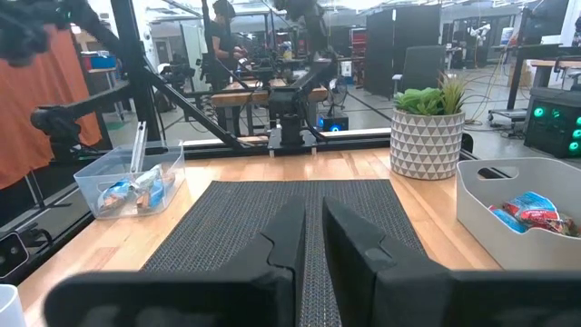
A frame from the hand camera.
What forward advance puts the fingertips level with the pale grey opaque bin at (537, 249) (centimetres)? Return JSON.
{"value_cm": 13.5}
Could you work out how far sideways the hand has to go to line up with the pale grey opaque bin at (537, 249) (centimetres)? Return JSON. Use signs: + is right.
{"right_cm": 22.6}
